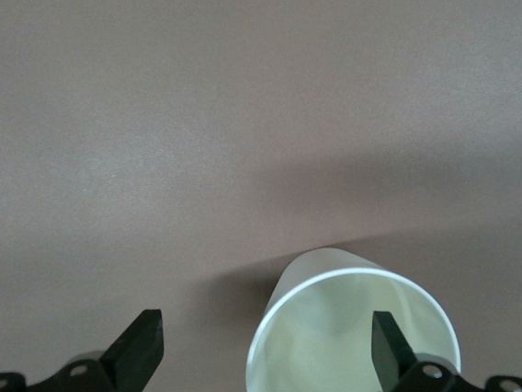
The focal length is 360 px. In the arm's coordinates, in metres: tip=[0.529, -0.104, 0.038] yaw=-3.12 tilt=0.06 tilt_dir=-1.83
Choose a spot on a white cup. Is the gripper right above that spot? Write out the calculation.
White cup: pixel (313, 358)
Going straight down, the gripper lands at: (267, 331)
Error right in the picture ≈ 0.023 m
Error up in the picture ≈ -0.026 m
Picture right, in the arm's axes = (cos(yaw), sin(yaw)) = (cos(-3.12), sin(-3.12)) = (-1.000, -0.022)
Picture up, in the arm's axes = (-sin(yaw), cos(yaw)) = (0.022, -1.000)
Move = error right * picture right + error up * picture up = 0.023 * (-1.000, -0.022) + (-0.026) * (0.022, -1.000) = (-0.024, 0.025) m
New position = tip + move = (0.529, -0.104) + (-0.024, 0.025) = (0.505, -0.079) m
Distance to move = sqrt((-0.024)^2 + 0.025^2) = 0.035 m
Lined up (within 0.02 m)? 0.035 >= 0.02, so no
